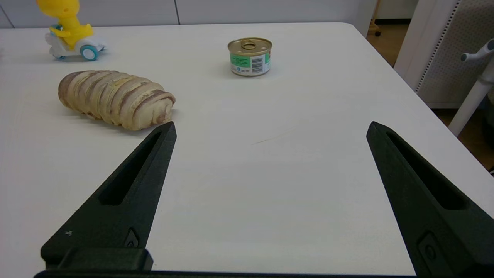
**How much does the bread roll measure along its longest side? I need it in millimetres. Number only.**
149

**How far should the jaws open to grab the tin can? I need it in millimetres. Number only.**
63

